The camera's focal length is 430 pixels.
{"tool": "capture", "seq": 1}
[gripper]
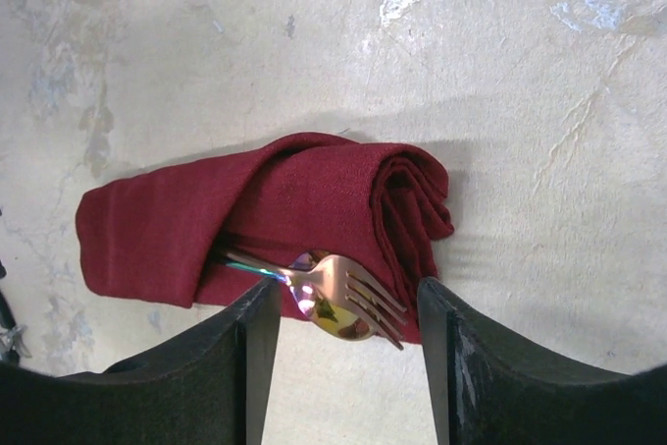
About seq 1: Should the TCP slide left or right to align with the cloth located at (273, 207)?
left
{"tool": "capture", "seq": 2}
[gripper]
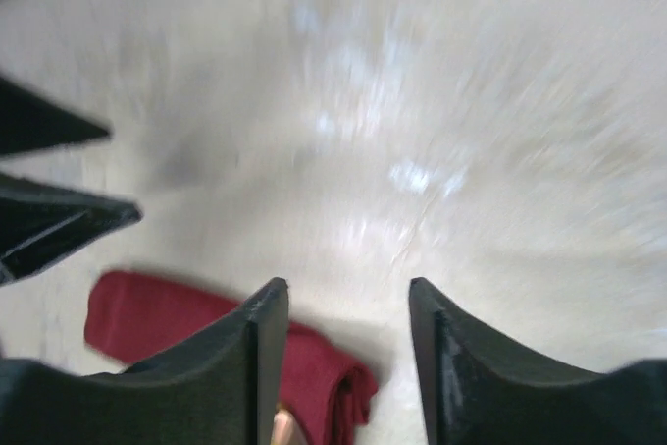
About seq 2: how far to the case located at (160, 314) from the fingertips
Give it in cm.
approximately 24 cm
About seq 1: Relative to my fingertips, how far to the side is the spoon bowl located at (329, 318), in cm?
left: 1 cm
